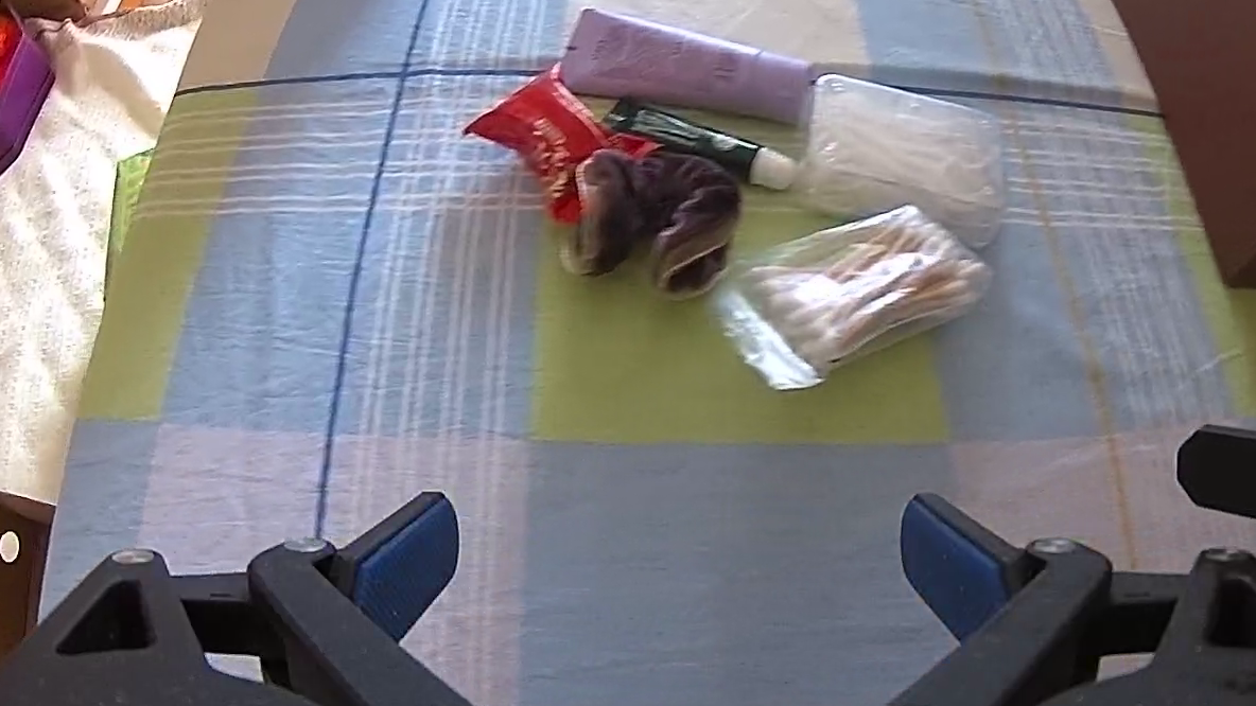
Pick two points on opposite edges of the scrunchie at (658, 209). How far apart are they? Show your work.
Actual size: about 5.2 cm
Opposite edges: (581, 206), (733, 233)
Apparent size = sqrt((733 - 581)^2 + (233 - 206)^2) = 154 px
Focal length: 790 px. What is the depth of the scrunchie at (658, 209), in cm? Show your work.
Depth = focal length * actual size / apparent size = 790 * 5.2 / 154 = 26.7 cm
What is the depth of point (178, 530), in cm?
23.7
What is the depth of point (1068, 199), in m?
0.333
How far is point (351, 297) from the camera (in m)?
0.288
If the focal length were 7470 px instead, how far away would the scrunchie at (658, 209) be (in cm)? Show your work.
Depth = focal length * actual size / apparent size = 7470 * 5.2 / 154 = 252.2 cm
